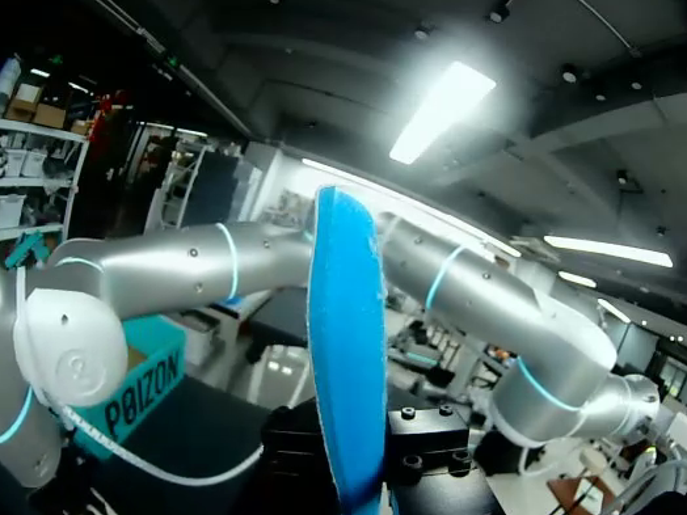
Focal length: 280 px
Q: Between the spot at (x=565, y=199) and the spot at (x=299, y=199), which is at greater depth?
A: The spot at (x=299, y=199).
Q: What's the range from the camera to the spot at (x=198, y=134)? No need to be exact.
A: Approximately 4.2 m.
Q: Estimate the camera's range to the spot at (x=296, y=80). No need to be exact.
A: Approximately 3.2 m.
